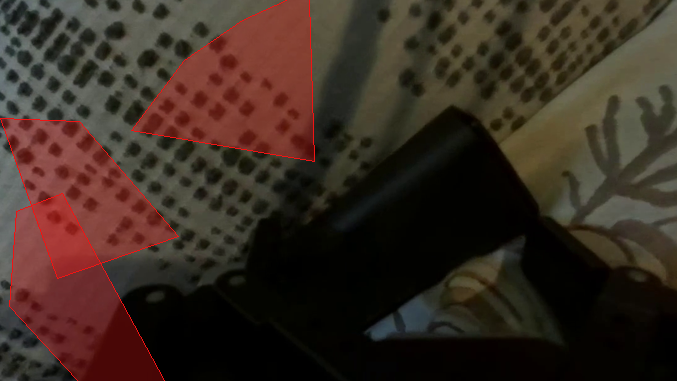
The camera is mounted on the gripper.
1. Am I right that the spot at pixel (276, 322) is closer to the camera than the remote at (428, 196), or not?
yes
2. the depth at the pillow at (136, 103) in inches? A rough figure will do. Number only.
6
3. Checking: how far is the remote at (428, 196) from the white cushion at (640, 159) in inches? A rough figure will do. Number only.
3
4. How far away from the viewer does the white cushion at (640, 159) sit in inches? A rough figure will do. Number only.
6
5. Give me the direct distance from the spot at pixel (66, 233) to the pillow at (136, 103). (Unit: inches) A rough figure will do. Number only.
2
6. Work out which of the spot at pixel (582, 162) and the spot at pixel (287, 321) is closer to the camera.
spot at pixel (287, 321)
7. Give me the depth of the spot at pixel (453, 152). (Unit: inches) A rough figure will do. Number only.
6
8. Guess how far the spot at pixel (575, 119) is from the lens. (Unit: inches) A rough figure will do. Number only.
7
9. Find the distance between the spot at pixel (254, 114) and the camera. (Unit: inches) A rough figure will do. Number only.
6
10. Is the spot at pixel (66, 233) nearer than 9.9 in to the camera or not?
yes
